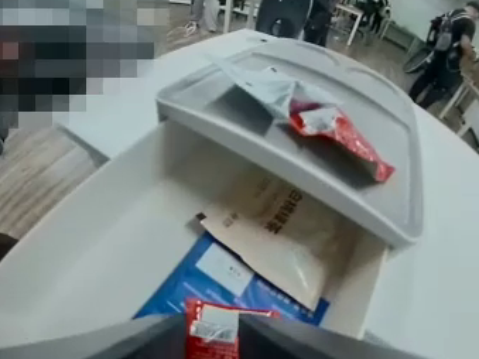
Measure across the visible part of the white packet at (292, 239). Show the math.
Physical size ≈ 10.2 cm
Edges: (226, 193), (335, 269)
Apparent size = √((335 - 226)² + (269 - 193)²) = 133 px
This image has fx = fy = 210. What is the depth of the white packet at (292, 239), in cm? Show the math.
Depth = focal length · physical size / apparent size = 210 · 10.2 / 133 = 16.1 cm
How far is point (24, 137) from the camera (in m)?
1.257
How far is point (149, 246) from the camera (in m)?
0.148
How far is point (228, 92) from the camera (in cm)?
15.1
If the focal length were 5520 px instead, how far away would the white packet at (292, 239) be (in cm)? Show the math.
Depth = focal length · physical size / apparent size = 5520 · 10.2 / 133 = 423.3 cm
